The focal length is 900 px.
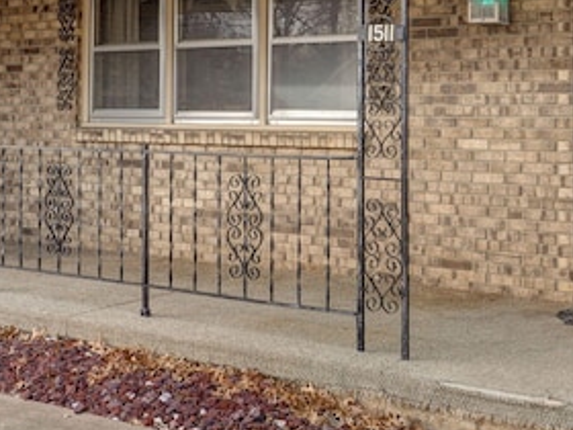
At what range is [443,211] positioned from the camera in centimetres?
562

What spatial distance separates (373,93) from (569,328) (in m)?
2.01

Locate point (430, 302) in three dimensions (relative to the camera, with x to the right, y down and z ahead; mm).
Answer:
(840, 500, 5235)

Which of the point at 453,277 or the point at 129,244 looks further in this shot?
the point at 129,244

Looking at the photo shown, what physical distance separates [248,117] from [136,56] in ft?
3.97

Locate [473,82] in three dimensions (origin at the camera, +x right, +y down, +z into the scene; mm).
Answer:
(1159, -815, 5447)

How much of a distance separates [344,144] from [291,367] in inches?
85.7

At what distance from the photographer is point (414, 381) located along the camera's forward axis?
3.70 meters

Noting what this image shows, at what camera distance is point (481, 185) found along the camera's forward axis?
17.9 ft

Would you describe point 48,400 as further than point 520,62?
No

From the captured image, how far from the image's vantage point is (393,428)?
145 inches

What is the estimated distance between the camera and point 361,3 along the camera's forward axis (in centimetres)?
390

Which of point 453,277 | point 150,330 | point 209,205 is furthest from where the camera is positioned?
point 209,205

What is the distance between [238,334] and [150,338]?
454mm

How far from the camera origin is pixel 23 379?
440 centimetres

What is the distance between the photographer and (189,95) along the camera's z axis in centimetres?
684

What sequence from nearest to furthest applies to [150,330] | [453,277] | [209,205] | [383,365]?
[383,365]
[150,330]
[453,277]
[209,205]

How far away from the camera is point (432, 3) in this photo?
557cm

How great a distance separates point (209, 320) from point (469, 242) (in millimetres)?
1761

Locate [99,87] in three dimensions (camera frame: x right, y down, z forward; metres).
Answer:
(-1.52, -1.04, 7.27)

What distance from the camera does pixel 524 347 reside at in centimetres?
417

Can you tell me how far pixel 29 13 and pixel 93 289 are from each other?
117 inches

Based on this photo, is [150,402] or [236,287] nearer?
[150,402]
